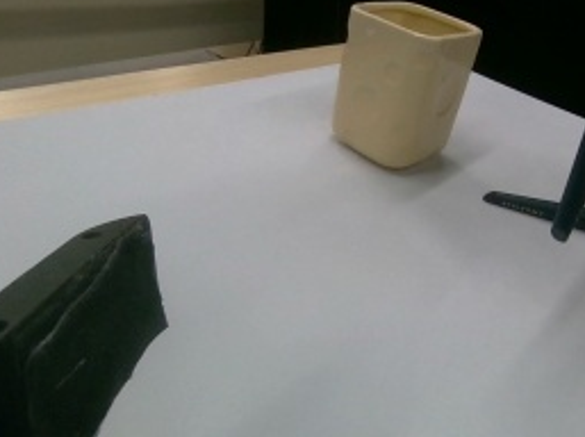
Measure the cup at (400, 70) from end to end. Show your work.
Physical size ≈ 13.3 cm
Opposite edges: (371, 159), (421, 8)
Size in pixels = √((421 - 371)² + (159 - 8)²) = 159 px
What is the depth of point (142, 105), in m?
0.411
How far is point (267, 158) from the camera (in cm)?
37.5
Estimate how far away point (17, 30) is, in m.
1.306
